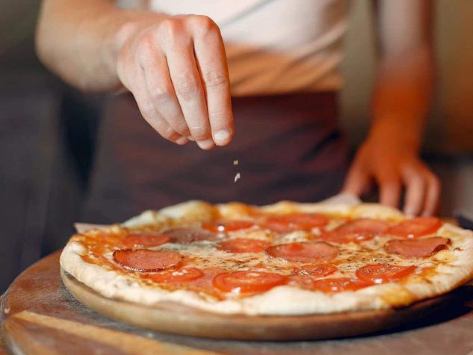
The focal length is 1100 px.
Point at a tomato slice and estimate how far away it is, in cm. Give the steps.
Location: (247, 281)
Edges: (212, 282), (287, 279)
Apparent size = √((287 - 212)² + (282 - 279)²) = 75 px
True size ≈ 5.8 cm
Depth = focal length · true size / apparent size = 1100 · 5.8 / 75 = 85.1 cm
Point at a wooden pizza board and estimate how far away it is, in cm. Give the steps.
Location: (251, 323)
Edges: (66, 286), (455, 300)
Apparent size = √((455 - 66)² + (300 - 286)²) = 389 px
True size ≈ 27.9 cm
Depth = focal length · true size / apparent size = 1100 · 27.9 / 389 = 78.9 cm
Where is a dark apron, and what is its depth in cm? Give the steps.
Location: (192, 172)
Edges: (94, 174), (343, 142)
Apparent size = √((343 - 94)² + (174 - 142)²) = 251 px
True size ≈ 29.1 cm
Depth = focal length · true size / apparent size = 1100 · 29.1 / 251 = 127.5 cm
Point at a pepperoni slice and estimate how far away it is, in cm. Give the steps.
Location: (304, 251)
Edges: (265, 250), (337, 251)
Apparent size = √((337 - 265)² + (251 - 250)²) = 72 px
True size ≈ 6.2 cm
Depth = focal length · true size / apparent size = 1100 · 6.2 / 72 = 94.7 cm
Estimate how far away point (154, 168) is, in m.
1.260
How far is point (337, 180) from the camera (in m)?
1.295
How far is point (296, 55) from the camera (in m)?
1.228
